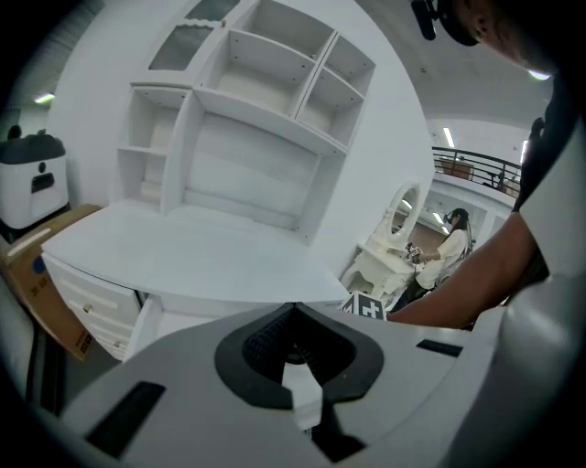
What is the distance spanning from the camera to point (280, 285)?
1.246 feet

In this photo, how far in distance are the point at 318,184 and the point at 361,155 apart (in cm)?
44.7

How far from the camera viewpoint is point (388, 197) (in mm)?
1135

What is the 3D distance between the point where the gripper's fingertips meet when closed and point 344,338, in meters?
0.057

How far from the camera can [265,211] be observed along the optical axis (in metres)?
0.796

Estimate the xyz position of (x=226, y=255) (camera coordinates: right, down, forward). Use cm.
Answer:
(-20.7, 6.6, 40.9)

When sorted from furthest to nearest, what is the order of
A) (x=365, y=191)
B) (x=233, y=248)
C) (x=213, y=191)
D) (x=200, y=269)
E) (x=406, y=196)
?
(x=406, y=196) → (x=365, y=191) → (x=213, y=191) → (x=233, y=248) → (x=200, y=269)

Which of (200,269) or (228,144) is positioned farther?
(228,144)

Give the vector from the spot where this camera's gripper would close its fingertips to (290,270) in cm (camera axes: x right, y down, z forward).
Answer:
(-1.4, 7.1, 36.3)

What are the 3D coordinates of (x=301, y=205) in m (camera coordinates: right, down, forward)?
(0.059, -0.186, 0.858)

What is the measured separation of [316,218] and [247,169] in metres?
0.448

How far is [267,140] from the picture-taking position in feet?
2.093

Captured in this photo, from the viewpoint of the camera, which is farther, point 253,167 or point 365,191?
point 365,191

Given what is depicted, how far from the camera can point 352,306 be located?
21.4cm

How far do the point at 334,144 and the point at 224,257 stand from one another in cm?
62.6

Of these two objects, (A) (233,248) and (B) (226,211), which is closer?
(A) (233,248)

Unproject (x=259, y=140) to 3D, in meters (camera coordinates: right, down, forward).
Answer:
(-0.169, -0.490, 0.625)

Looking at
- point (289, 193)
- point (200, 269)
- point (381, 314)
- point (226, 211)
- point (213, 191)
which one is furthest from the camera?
point (289, 193)

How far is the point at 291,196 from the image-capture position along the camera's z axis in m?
0.811

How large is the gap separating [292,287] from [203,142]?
2.525 ft

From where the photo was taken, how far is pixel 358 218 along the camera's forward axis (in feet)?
3.612

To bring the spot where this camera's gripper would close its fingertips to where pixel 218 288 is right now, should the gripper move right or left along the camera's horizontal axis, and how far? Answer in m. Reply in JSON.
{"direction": "left", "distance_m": 0.179}

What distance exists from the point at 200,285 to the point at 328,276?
1.416 feet

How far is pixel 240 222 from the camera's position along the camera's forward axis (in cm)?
68.6

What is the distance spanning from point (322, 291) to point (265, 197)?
57.9 centimetres

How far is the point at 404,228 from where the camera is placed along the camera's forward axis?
4.724ft

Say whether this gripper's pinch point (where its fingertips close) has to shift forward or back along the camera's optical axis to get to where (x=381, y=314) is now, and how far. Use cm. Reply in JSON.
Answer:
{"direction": "forward", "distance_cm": 8.9}
